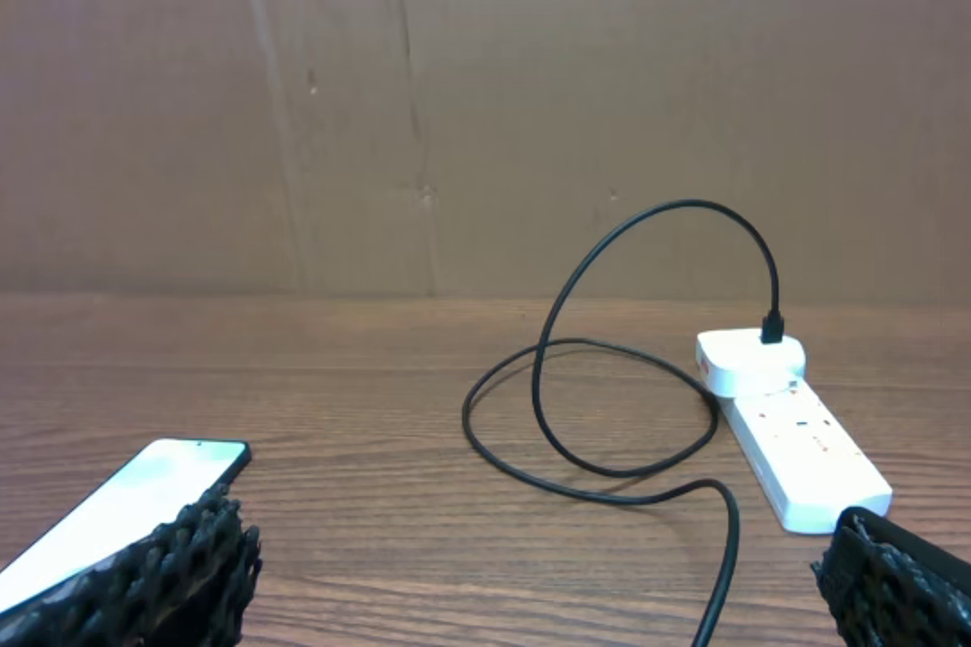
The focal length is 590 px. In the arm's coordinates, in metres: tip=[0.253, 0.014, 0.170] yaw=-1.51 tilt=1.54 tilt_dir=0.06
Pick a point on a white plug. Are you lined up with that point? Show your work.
White plug: at (819, 477)
Spot straight below the gripper: below the picture
Gap right in the picture ≈ 0.152 m
Gap up in the picture ≈ 0.190 m
Picture right, in the arm's axes = (cos(yaw), sin(yaw)) = (cos(-1.51), sin(-1.51)) = (0.061, -0.998)
Picture up, in the arm's axes = (-sin(yaw), cos(yaw)) = (0.998, 0.061)
Move = gap right × picture right + gap up × picture up = 0.152 × (0.061, -0.998) + 0.190 × (0.998, 0.061) = (0.199, -0.140) m
Goal = tip + move = (0.253, 0.014) + (0.199, -0.140) = (0.452, -0.126) m
Distance to move = √(0.199² + (-0.140)²) = 0.243 m
Lined up (within 0.02 m)? 0.243 ≥ 0.02, so no
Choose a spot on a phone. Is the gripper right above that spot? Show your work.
Phone: at (164, 478)
Spot straight below the gripper: below the picture
Gap right in the picture ≈ -0.249 m
Gap up in the picture ≈ 0.215 m
Picture right, in the arm's axes = (cos(yaw), sin(yaw)) = (cos(-1.51), sin(-1.51)) = (0.061, -0.998)
Picture up, in the arm's axes = (-sin(yaw), cos(yaw)) = (0.998, 0.061)
Move = gap right × picture right + gap up × picture up = -0.249 × (0.061, -0.998) + 0.215 × (0.998, 0.061) = (0.199, 0.262) m
Goal = tip + move = (0.253, 0.014) + (0.199, 0.262) = (0.452, 0.276) m
Distance to move = √(0.199² + 0.262²) = 0.329 m
Lined up (within 0.02 m)? 0.329 ≥ 0.02, so no
